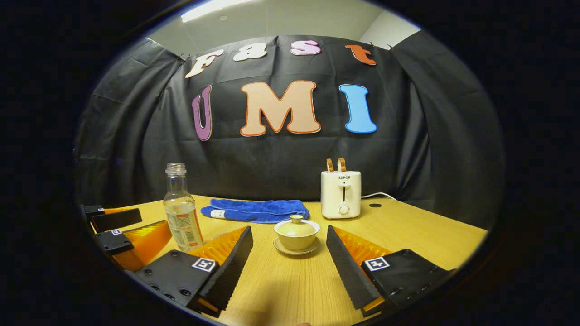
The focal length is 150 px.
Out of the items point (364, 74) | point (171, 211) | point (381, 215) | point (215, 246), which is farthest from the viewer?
point (364, 74)

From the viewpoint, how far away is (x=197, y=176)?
712mm

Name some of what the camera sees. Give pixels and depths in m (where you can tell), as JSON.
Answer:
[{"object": "bottle", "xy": [181, 213], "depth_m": 0.182}, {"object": "folded blue towel", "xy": [256, 210], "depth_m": 0.482}, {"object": "teacup", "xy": [296, 234], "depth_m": 0.236}, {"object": "table", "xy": [294, 289]}, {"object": "white toaster", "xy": [340, 193], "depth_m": 0.426}]

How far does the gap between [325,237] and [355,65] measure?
0.998 m

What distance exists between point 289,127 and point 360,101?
40.8 centimetres

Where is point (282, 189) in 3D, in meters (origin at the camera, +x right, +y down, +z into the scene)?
(-0.042, 0.127, 0.703)

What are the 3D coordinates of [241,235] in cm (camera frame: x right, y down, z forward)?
(-4.7, 7.5, 11.8)

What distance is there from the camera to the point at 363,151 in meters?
0.631

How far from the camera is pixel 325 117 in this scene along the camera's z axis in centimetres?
64.1

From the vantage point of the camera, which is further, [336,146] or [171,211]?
[336,146]

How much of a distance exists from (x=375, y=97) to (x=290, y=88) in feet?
1.534

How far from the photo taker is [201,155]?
68.8 cm

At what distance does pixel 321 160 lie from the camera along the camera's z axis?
2.173 ft

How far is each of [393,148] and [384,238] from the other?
54.1 cm

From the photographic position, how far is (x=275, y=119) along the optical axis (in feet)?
2.094

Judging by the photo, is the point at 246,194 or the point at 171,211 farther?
the point at 246,194

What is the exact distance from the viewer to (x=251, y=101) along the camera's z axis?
62.4cm

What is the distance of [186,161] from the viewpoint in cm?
70.0
